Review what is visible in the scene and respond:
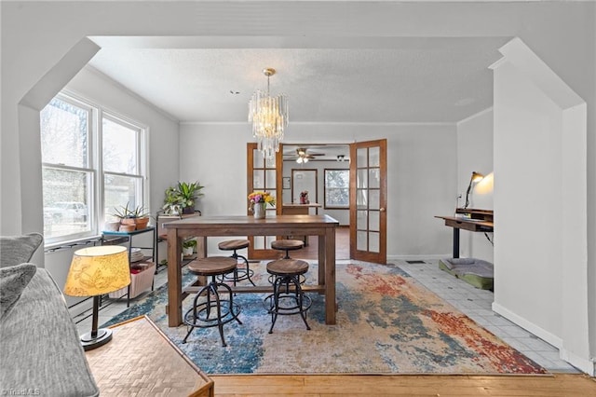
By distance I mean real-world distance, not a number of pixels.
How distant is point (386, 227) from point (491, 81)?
2.41 meters

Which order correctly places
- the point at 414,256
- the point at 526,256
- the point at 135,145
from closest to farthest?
the point at 526,256 → the point at 135,145 → the point at 414,256

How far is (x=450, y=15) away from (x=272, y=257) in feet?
12.9

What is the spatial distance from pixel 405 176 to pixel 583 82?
2994 millimetres

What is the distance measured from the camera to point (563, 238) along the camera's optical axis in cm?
176

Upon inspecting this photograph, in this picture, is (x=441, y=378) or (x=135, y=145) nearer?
(x=441, y=378)

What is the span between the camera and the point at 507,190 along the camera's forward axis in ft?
7.74

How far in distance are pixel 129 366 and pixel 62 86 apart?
189cm

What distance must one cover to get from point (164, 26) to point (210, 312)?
246 cm

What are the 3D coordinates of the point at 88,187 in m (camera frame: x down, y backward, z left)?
(-0.12, -2.74, 2.32)

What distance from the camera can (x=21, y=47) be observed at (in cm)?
161

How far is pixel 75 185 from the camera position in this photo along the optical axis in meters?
2.61

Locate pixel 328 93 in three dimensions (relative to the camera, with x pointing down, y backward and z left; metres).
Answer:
(-1.41, -3.32, -0.41)

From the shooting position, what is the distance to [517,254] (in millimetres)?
2289

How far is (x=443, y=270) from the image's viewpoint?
3.82m

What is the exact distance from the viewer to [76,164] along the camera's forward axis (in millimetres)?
2617

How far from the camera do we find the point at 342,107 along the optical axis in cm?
387

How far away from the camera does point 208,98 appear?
348 centimetres

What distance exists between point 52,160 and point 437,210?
5.47m

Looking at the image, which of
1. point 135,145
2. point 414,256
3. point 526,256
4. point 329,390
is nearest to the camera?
point 329,390

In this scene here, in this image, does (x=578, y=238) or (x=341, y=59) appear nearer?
(x=578, y=238)

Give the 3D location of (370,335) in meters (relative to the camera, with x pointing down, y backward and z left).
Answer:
(1.15, -2.09, -0.61)
